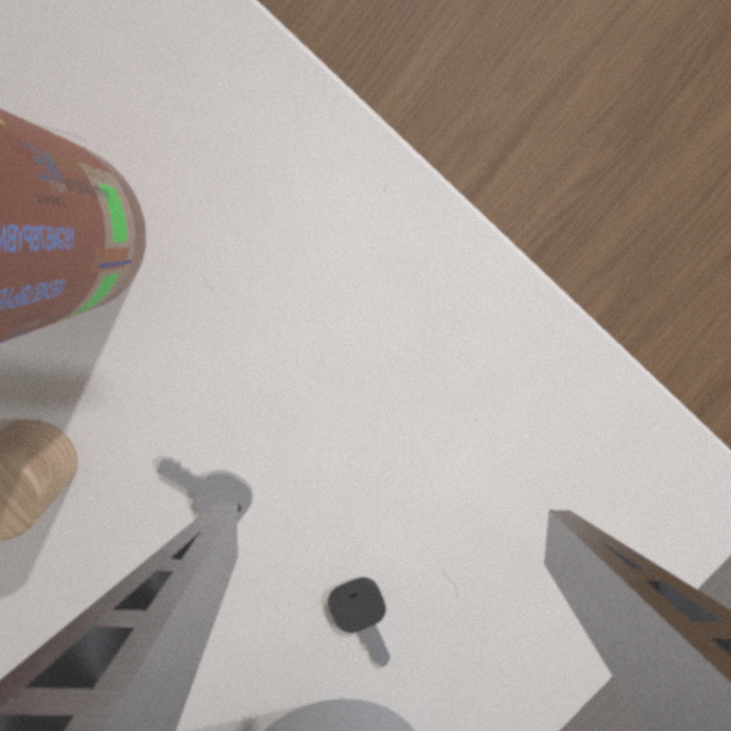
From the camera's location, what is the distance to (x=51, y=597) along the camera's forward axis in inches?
8.41

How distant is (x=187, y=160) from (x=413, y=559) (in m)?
0.18

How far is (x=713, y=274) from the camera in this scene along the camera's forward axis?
96.6cm

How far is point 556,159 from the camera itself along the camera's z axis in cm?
87.9

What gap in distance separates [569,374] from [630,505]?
2.82 inches

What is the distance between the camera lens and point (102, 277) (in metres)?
0.15

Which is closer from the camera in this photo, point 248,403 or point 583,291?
point 248,403

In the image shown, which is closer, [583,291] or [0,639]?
[0,639]

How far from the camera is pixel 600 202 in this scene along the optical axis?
35.69 inches

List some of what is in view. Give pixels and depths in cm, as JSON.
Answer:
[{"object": "key", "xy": [210, 487], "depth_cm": 20.9}, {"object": "cylinder", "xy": [10, 479], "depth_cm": 16.7}]

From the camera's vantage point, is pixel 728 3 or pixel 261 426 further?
pixel 728 3

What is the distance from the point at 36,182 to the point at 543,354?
0.18m

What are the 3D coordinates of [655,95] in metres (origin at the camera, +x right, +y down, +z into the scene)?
(0.468, -0.436, 0.879)

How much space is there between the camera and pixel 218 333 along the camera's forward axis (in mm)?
199

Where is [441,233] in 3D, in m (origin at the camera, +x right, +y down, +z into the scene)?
(0.028, -0.050, 0.203)

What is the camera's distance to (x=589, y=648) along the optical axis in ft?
0.85

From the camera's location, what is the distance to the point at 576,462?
234 millimetres

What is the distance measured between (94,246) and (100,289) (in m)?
0.02
